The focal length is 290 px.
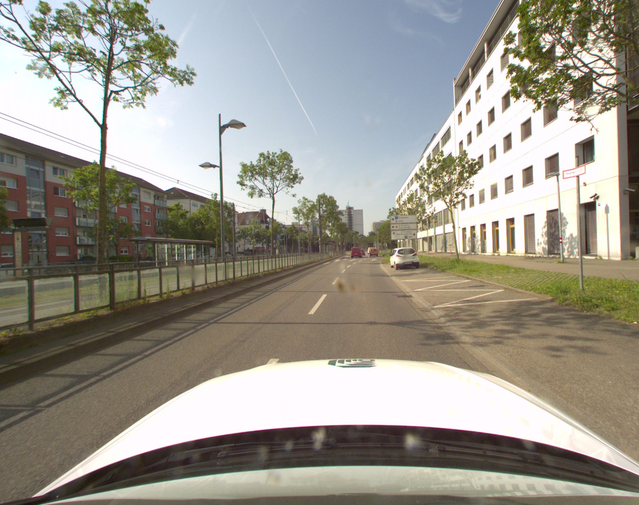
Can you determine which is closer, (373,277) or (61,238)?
(373,277)

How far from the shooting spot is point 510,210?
2247cm

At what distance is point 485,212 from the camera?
27181 millimetres

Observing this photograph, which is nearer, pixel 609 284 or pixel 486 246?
pixel 609 284

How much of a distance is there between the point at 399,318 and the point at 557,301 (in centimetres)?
382

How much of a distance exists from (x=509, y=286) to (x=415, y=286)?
3431mm

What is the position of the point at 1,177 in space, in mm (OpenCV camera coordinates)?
(-35747, -8426, 36512)

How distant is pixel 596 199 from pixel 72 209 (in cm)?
5774

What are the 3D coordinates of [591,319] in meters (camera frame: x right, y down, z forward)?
(5.07, 1.22, 4.87)

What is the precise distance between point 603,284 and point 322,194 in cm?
3857

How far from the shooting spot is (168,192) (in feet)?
243

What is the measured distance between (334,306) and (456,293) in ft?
13.1

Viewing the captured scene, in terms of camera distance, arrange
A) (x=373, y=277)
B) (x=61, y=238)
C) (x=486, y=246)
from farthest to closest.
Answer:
1. (x=61, y=238)
2. (x=486, y=246)
3. (x=373, y=277)

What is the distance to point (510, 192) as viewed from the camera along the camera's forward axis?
2243 centimetres

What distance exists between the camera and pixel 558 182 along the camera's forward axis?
1672 centimetres

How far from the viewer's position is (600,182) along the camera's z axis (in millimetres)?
13542

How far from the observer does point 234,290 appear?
10.5 m

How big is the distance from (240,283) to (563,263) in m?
15.0

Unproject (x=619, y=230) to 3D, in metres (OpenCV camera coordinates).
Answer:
(14.60, -1.07, 12.58)

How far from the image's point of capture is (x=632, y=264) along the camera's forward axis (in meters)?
10.7

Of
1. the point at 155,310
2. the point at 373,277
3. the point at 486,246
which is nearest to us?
the point at 155,310

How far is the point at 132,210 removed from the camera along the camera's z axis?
186 feet

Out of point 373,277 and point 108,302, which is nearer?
point 108,302
